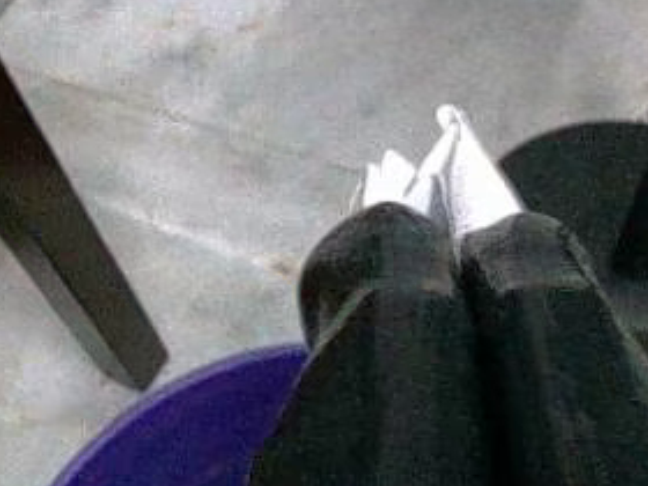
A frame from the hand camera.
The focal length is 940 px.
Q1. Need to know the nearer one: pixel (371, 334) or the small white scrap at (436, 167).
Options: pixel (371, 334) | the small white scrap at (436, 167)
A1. pixel (371, 334)

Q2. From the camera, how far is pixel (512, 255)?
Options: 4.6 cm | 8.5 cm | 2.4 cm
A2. 8.5 cm

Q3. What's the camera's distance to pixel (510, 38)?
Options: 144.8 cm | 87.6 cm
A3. 87.6 cm

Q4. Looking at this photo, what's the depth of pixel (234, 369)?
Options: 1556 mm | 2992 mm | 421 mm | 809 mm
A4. 421 mm

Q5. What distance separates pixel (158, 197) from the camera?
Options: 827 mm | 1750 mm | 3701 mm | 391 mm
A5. 827 mm

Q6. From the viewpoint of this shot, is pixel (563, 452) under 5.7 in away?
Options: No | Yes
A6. Yes

